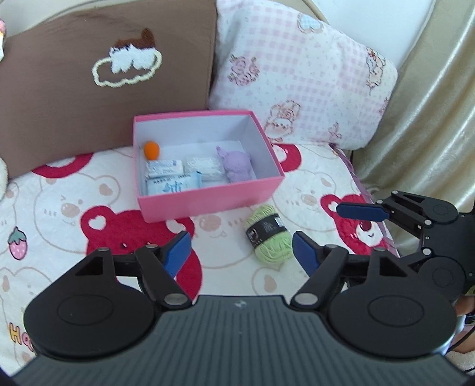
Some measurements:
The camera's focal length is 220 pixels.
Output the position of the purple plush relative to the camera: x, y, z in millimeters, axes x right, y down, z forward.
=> 0, -37, 515
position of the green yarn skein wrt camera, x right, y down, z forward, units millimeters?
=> 58, 112, 404
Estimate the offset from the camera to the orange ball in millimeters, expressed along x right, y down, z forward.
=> -204, -78, 487
